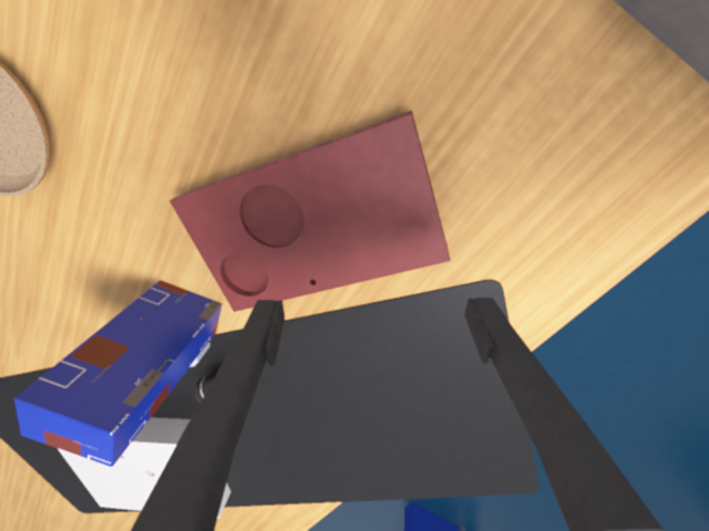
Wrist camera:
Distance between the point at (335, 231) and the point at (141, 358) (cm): 15.4
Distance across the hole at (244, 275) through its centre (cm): 3.7
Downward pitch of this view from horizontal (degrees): 61
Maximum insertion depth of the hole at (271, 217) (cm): 0.4
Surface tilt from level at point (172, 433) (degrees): 90
